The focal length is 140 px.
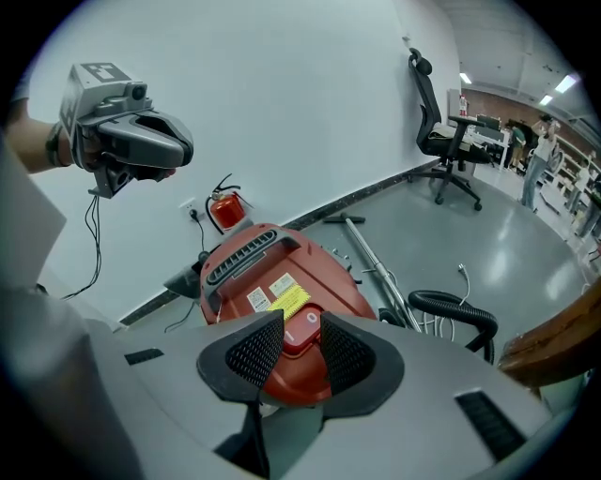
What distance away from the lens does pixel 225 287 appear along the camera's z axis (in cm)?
18.1

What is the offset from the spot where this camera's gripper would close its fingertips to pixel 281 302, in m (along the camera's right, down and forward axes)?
(-0.016, 0.016, 0.046)

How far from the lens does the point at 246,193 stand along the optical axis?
0.650 meters

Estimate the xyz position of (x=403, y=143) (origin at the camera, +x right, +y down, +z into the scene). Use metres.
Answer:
(0.854, -0.825, 0.899)

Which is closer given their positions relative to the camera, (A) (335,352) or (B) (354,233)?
(A) (335,352)

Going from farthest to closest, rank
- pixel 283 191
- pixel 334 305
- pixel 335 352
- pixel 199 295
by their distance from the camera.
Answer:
pixel 283 191 > pixel 199 295 > pixel 334 305 > pixel 335 352

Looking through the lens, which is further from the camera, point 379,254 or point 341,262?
point 379,254

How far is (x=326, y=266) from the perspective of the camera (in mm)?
184

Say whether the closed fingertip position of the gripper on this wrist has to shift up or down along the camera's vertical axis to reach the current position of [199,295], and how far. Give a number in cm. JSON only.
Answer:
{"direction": "down", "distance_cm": 8.1}

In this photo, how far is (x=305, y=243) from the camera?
0.218 metres

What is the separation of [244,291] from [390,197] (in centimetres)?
120.3

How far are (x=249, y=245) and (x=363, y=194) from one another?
1.062m

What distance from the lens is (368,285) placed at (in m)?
0.572

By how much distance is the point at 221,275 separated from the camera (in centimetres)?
14.6

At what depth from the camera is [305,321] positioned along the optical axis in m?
0.130

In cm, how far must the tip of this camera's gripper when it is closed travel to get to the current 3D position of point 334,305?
5.6

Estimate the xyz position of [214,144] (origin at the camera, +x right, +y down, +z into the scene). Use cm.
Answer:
(-36.3, -40.5, 46.8)

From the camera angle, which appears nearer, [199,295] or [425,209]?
[199,295]

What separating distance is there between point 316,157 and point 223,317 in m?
0.799

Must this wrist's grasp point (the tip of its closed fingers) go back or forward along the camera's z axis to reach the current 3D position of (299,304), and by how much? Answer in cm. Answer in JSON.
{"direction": "forward", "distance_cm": 4.0}

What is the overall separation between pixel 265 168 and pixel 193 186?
33.8 cm

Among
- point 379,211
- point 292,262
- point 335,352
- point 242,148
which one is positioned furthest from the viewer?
point 379,211

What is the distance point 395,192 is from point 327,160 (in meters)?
0.706

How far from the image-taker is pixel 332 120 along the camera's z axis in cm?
60.9

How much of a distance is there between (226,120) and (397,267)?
3.240 feet

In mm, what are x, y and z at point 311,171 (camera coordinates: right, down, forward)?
(53, -390, 733)

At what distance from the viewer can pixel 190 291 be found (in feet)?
0.921
